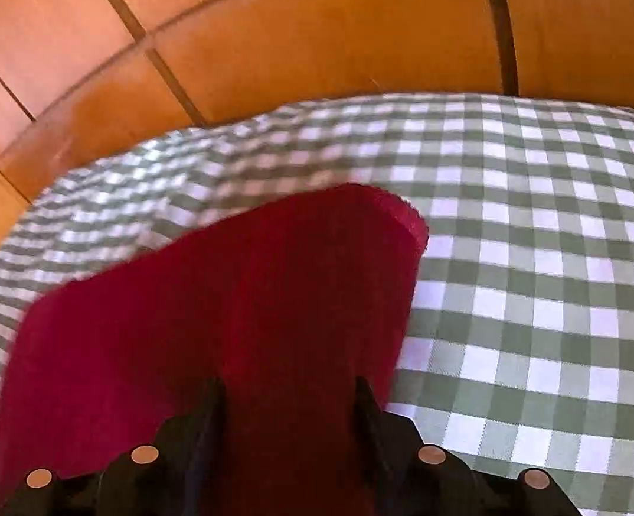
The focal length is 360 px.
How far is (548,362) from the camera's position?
0.127 m

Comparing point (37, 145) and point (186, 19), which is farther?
point (37, 145)

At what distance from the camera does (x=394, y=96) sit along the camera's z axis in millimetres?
299

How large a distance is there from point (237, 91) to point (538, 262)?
0.394 m

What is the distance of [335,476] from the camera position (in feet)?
0.307

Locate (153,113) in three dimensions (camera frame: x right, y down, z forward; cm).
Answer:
(-23.8, -22.3, 48.2)

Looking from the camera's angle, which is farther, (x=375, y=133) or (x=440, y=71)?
(x=440, y=71)

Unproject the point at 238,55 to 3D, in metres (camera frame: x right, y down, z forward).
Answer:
(-0.087, -0.240, 0.379)

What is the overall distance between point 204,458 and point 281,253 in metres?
0.087

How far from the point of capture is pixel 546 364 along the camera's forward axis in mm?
127

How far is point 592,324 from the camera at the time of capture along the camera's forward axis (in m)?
0.129

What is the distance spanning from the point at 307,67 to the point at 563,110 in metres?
0.266

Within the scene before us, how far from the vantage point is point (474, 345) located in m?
0.145

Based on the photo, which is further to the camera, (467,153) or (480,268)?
(467,153)

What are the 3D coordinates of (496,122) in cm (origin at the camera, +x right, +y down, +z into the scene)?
(13.3, -10.2, 23.6)

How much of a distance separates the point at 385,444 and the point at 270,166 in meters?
0.248

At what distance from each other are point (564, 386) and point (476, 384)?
0.040 metres

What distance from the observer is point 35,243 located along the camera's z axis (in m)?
0.446

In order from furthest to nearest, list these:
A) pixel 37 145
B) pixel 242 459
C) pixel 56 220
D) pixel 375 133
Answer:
1. pixel 37 145
2. pixel 56 220
3. pixel 375 133
4. pixel 242 459

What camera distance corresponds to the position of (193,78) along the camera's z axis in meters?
0.417

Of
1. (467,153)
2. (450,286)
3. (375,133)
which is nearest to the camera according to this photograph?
(450,286)

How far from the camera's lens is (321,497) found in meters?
0.090

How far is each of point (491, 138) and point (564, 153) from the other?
0.176ft
